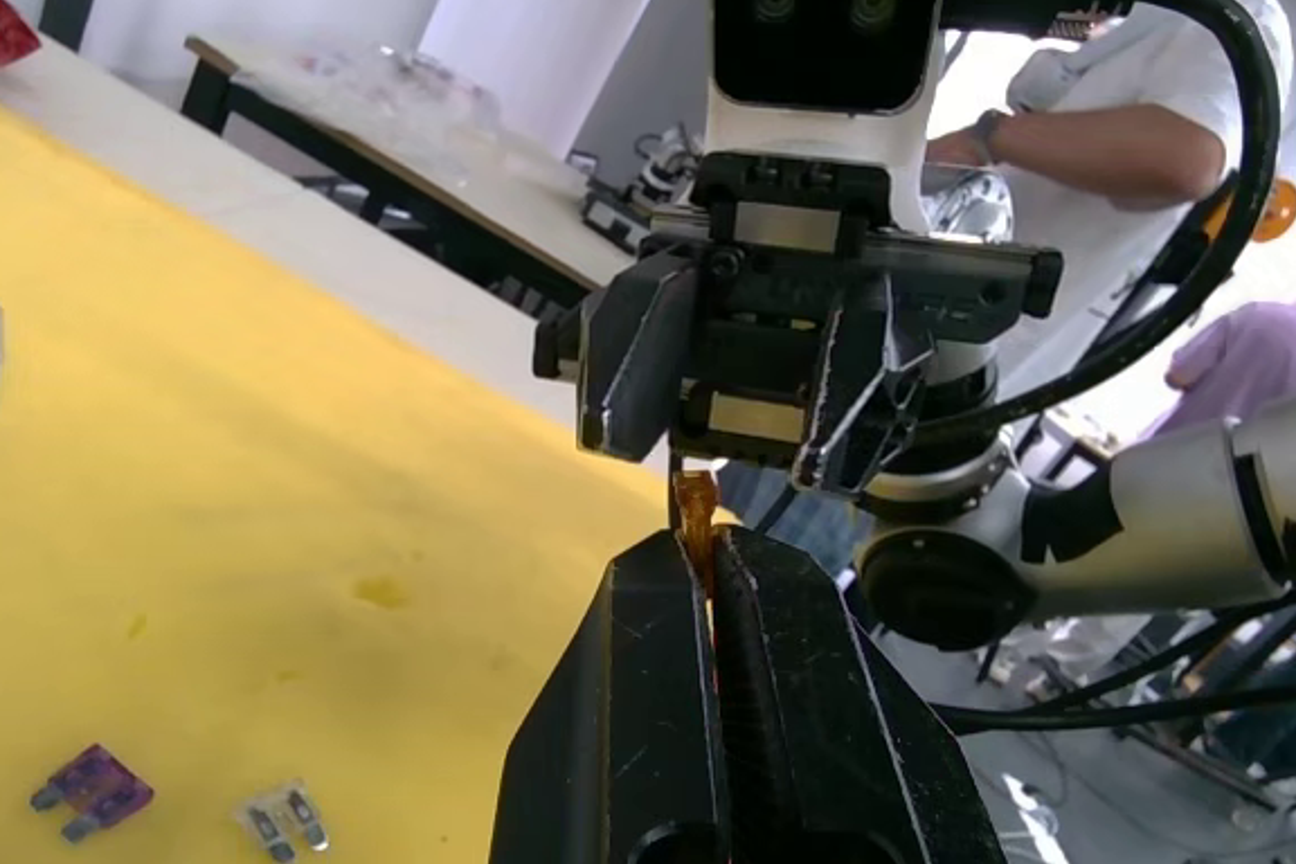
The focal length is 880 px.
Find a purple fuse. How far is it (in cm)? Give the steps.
Pixel: (97, 784)
Edges: (61, 830), (121, 766)
Apparent span = √((121 - 61)² + (830 - 766)²) = 88 px
Actual span ≈ 1.8 cm
Depth = focal length × actual span / apparent span = 880 × 1.8 / 88 = 18.0 cm
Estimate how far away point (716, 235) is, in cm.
17.5
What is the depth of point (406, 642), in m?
0.286
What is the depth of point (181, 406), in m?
0.339
